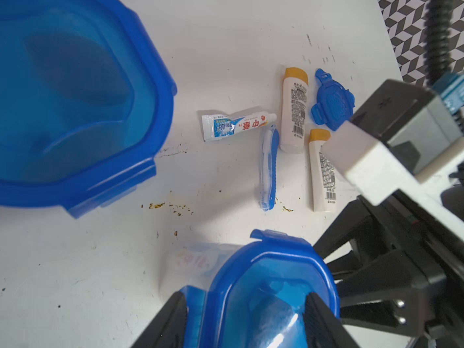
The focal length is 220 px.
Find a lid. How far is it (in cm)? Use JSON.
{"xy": [38, 84], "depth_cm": 8.0}
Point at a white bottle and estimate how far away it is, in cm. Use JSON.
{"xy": [296, 78], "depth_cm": 32.2}
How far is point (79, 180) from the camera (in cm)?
7.8
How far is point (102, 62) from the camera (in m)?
0.091
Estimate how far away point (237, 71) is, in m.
0.302
